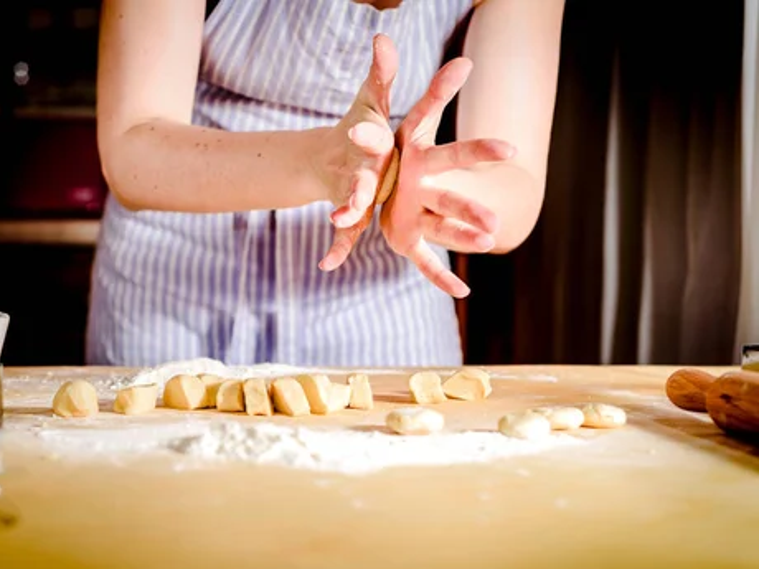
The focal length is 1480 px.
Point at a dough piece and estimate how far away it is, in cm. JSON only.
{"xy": [414, 421], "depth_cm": 111.0}
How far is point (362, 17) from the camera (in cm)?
164.7
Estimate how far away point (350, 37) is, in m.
1.654
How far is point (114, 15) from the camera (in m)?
1.548
